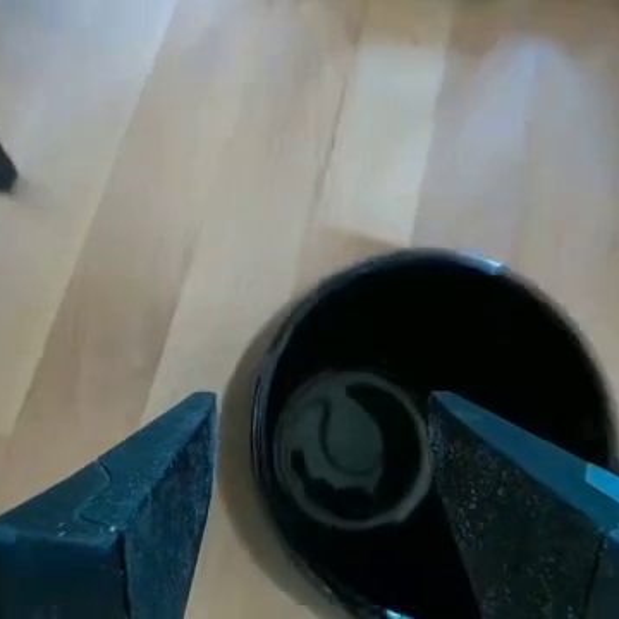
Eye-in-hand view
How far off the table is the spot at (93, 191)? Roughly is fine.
It's 0 centimetres up.
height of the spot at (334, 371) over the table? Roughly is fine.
Its height is 2 centimetres.
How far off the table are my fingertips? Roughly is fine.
The tips are 12 centimetres up.
